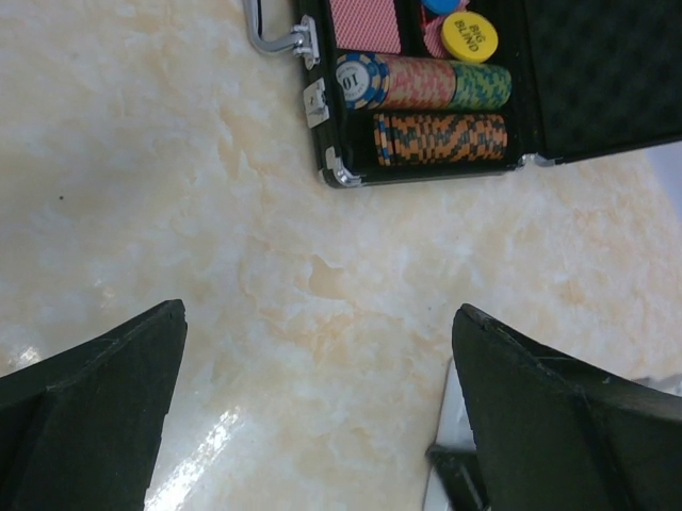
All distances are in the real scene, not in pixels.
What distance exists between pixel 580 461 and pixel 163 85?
0.985 feet

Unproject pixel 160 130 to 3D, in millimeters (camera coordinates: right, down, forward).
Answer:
(-116, -80, 288)

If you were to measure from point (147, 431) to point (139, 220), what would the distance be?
0.629 feet

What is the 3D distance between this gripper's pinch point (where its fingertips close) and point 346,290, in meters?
0.210

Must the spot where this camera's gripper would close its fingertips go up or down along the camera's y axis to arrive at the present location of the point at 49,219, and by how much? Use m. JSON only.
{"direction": "up", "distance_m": 0.040}

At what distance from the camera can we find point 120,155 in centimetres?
27.5

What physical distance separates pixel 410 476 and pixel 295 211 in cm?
23.8

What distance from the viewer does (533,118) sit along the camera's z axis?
0.428 meters

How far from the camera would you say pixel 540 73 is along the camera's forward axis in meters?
0.429

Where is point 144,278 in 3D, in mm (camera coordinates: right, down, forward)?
(-122, 14, 279)

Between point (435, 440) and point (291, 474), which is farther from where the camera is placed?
point (435, 440)

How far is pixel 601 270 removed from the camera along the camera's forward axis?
1.805 ft

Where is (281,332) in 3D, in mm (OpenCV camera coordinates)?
(-43, 55, 327)

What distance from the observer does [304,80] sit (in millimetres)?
347

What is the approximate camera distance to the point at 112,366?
0.312 ft

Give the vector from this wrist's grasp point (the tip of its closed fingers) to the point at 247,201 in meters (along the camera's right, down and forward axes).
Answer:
(-0.057, -0.057, 0.169)

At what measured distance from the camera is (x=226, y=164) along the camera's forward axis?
1.020 ft

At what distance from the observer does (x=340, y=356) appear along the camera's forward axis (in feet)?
1.156

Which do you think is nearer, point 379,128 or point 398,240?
point 379,128

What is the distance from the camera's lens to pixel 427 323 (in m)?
0.402

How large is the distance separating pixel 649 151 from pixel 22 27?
0.699 metres

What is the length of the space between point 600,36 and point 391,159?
22.2 centimetres

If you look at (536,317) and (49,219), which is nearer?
(49,219)

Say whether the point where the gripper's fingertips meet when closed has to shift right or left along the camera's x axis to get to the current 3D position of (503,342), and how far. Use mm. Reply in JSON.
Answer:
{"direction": "right", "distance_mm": 47}

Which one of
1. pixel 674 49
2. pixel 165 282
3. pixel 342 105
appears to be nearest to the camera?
pixel 165 282

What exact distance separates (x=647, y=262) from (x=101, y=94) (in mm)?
645

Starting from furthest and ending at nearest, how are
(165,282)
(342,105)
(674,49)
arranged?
(674,49) → (342,105) → (165,282)
